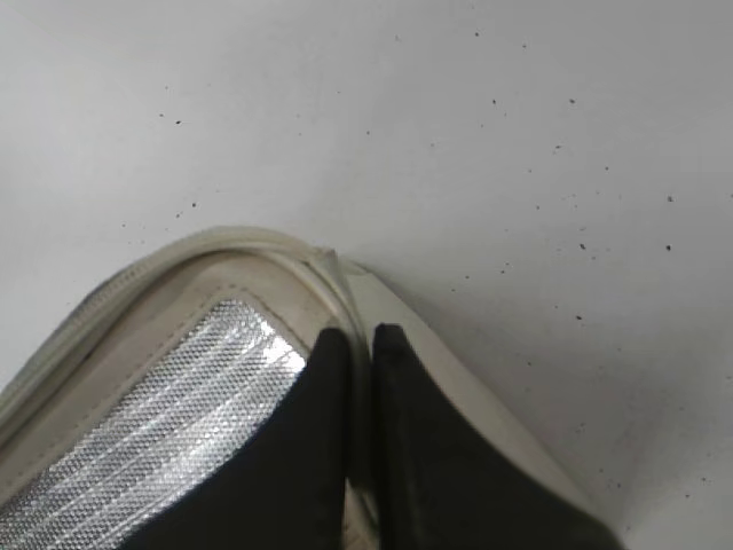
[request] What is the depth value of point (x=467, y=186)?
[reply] I'd estimate 212 millimetres.
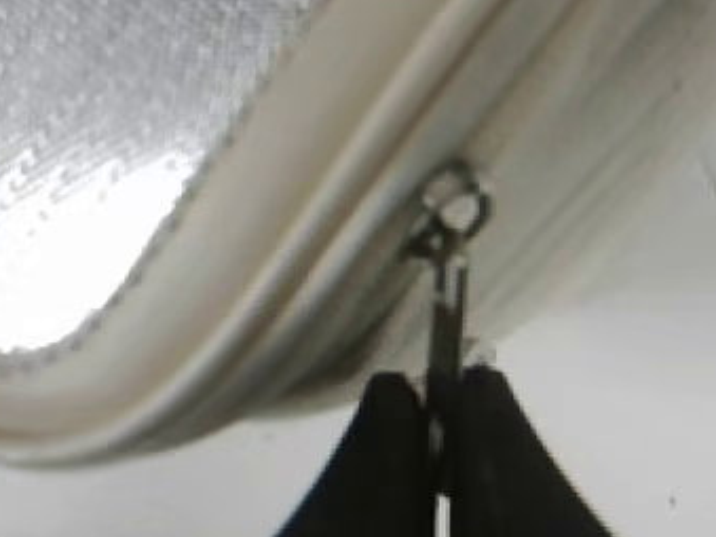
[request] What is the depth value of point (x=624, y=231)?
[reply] I'd estimate 224 millimetres.
